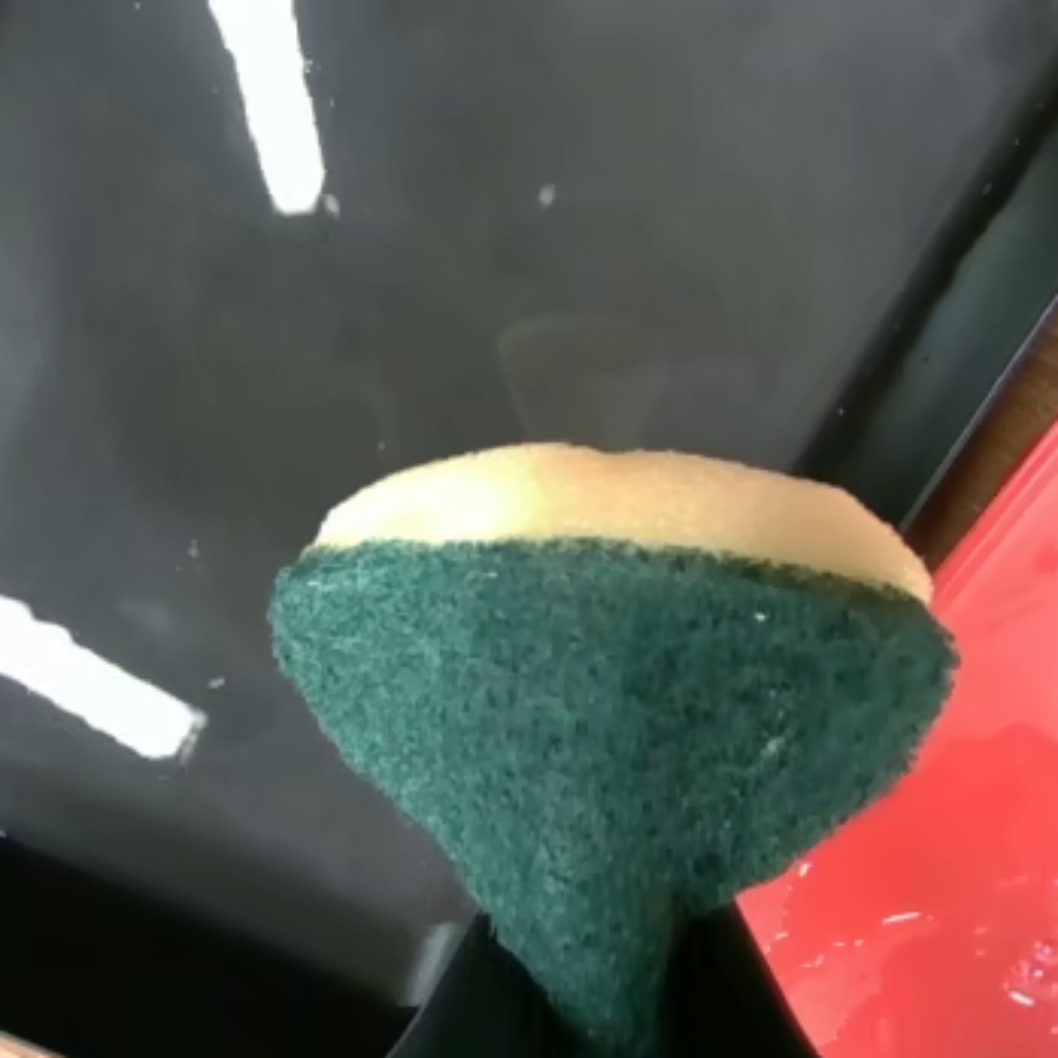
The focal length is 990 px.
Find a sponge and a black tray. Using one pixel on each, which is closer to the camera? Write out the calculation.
Sponge: pixel (616, 653), depth: about 6.8 cm
Black tray: pixel (695, 225), depth: about 17.4 cm
Depths: 6.8 < 17.4
Answer: sponge
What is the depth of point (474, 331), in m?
0.178
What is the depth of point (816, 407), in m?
0.184
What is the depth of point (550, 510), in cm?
6.9
